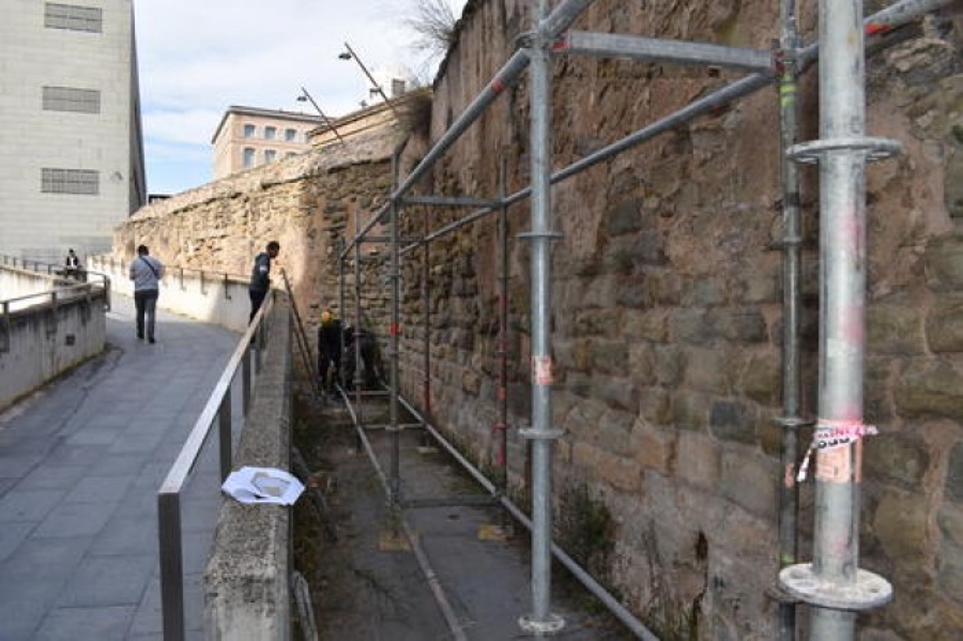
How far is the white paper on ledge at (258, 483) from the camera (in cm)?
304.5
